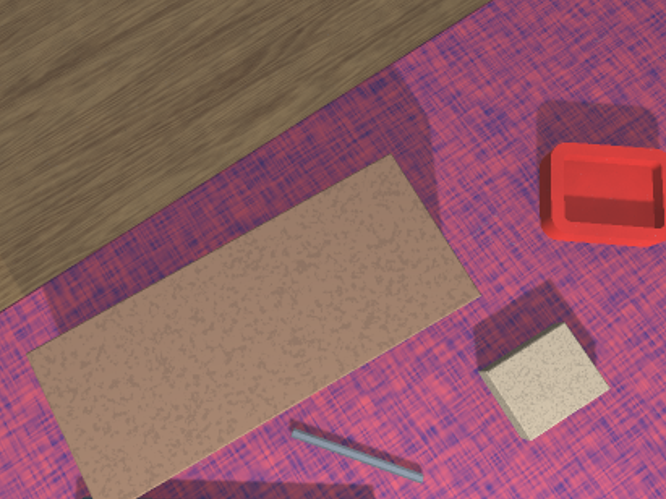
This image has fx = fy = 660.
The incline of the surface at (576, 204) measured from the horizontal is 0 deg.
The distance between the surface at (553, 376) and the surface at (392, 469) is 113 mm.
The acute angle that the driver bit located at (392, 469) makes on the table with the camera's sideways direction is 18 deg.
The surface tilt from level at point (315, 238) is 0 deg.
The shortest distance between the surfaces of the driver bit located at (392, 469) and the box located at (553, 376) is 64 mm.
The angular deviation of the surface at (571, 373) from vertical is 90 deg.
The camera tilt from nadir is 11 deg.
